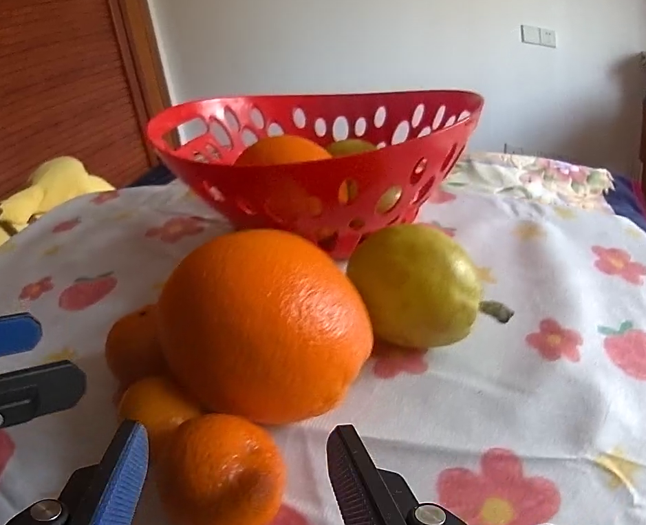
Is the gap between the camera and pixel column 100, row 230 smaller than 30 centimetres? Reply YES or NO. NO
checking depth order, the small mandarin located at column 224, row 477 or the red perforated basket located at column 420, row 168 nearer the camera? That would be the small mandarin.
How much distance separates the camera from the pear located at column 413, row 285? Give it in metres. Roughly 0.184 metres from the viewpoint.
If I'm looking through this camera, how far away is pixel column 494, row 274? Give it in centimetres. I'd say 26.7 centimetres.
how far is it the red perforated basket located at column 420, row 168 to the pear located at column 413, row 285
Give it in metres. Approximately 0.080 metres.
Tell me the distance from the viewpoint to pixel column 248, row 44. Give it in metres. Depth: 1.947 metres.
